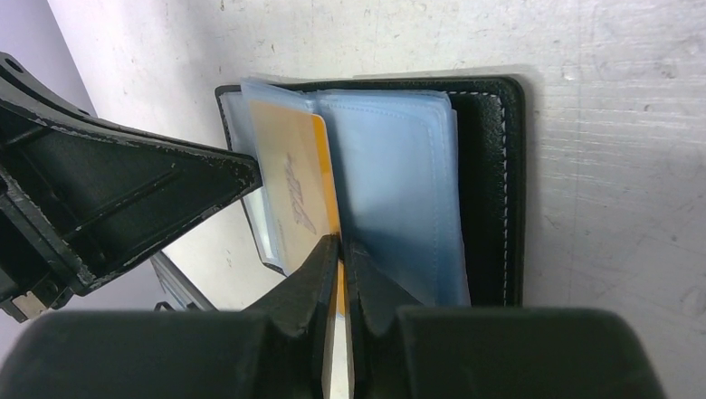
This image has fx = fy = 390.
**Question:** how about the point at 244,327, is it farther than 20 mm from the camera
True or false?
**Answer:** True

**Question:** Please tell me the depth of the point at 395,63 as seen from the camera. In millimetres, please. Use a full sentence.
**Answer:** Seen from the camera, the point at 395,63 lies at a depth of 108 mm.

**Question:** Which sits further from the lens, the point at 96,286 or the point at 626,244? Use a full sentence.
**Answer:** Of the point at 626,244 and the point at 96,286, the more remote from the camera is the point at 96,286.

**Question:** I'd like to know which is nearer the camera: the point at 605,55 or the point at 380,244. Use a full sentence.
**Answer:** Of the two, the point at 605,55 and the point at 380,244, the one nearest the camera is the point at 605,55.

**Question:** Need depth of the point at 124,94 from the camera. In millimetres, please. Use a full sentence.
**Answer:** The point at 124,94 sits 367 mm from the camera.

